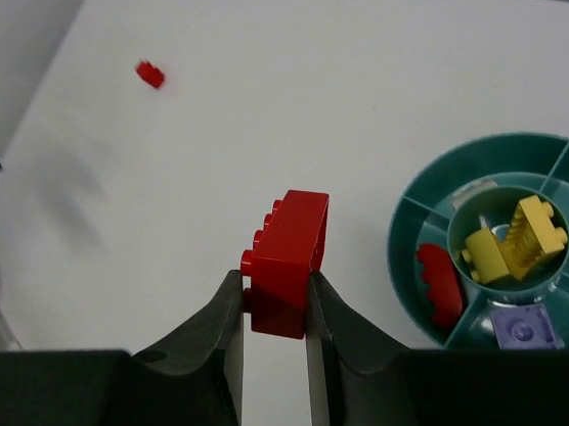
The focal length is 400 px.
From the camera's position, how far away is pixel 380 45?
440 mm

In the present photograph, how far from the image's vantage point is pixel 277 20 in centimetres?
52.8

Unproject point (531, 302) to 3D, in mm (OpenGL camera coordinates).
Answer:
(164, -60, -264)

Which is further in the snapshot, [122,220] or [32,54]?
[32,54]

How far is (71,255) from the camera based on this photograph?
62.2 centimetres

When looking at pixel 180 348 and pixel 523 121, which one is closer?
pixel 180 348

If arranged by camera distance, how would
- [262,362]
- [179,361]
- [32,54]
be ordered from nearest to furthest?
[179,361], [262,362], [32,54]

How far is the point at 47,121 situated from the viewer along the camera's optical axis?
77.0 centimetres

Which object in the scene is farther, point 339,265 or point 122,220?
point 122,220

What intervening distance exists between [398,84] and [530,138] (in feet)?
0.601

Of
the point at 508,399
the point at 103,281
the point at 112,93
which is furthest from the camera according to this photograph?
the point at 112,93

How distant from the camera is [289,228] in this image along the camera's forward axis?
0.153m

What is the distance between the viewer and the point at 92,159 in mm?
660

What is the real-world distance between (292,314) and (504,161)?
0.228m

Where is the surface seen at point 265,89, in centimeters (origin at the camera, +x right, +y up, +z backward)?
(-2.4, 15.5, -50.8)

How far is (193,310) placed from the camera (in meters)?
0.473

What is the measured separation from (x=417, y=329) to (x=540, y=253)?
150 mm

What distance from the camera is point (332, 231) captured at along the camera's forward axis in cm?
41.1

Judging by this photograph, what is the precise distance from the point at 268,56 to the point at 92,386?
1.743 feet

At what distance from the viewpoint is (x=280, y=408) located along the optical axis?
38.8cm

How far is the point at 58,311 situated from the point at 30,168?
1.030 ft

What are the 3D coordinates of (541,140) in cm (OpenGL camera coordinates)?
(16.5, 4.7, -25.7)

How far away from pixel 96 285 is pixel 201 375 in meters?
0.577
